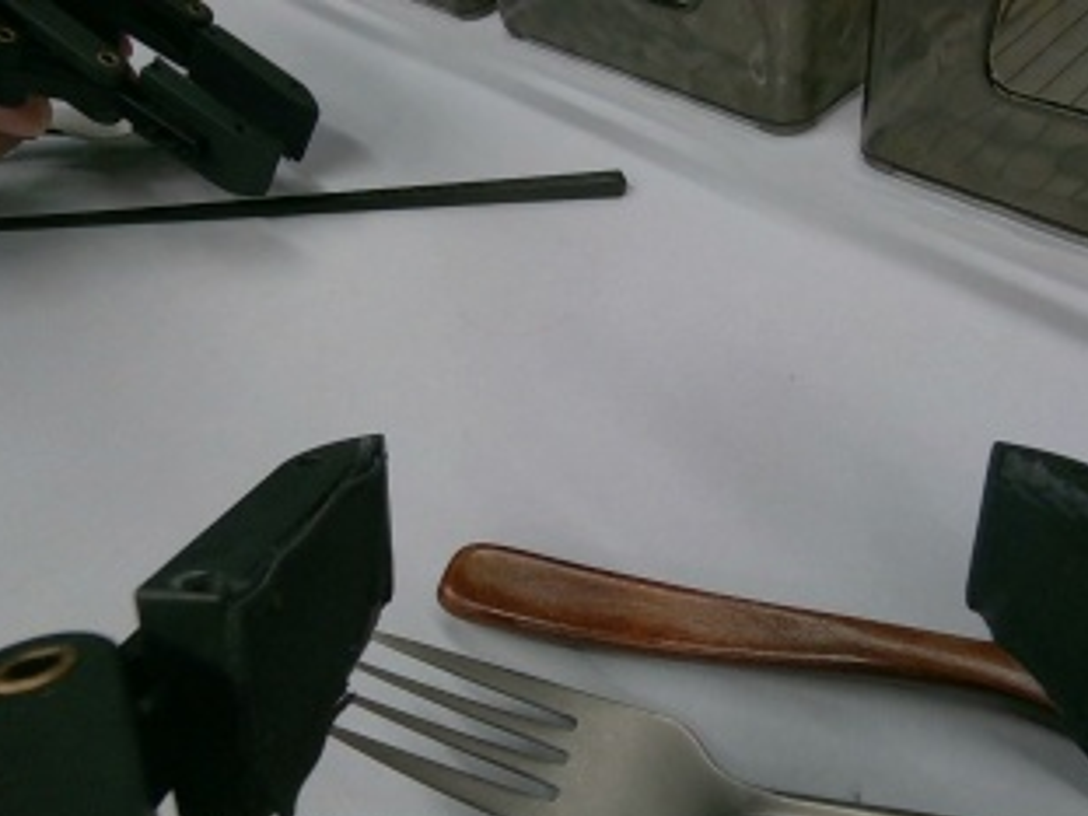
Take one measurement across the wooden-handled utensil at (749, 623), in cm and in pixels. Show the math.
Real span ≈ 1.2 cm
Edges: (741, 665), (754, 599)
Span in the image = sqrt((754 - 741)^2 + (665 - 599)^2) = 67 px
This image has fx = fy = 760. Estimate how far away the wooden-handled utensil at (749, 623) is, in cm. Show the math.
Distance from the camera = focal length * real span / span in the image = 760 * 1.2 / 67 = 13.6 cm
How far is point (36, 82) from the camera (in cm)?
20.2
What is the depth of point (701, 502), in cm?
15.9
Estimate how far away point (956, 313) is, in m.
0.178
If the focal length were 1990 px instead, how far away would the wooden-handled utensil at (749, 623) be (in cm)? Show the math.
Distance from the camera = focal length * real span / span in the image = 1990 * 1.2 / 67 = 35.6 cm
